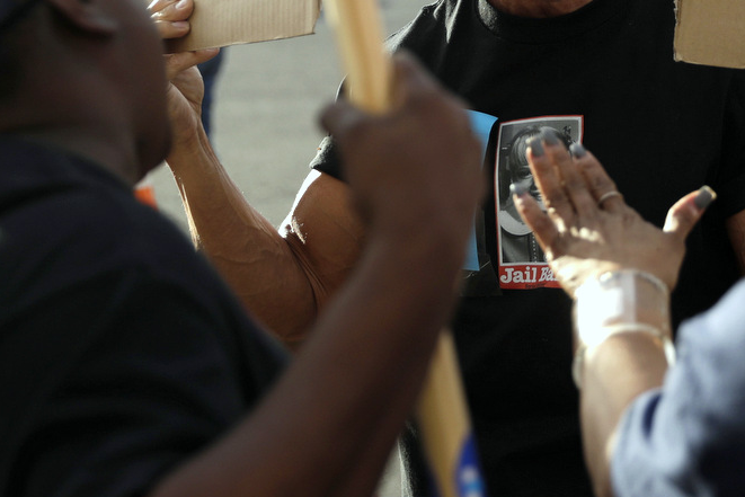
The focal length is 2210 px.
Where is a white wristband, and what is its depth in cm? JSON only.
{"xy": [619, 312], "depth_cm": 147.6}
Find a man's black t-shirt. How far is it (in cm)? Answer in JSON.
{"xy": [644, 159], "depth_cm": 213.9}
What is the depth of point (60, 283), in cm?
115.1
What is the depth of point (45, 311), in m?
1.144
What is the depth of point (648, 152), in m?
2.142
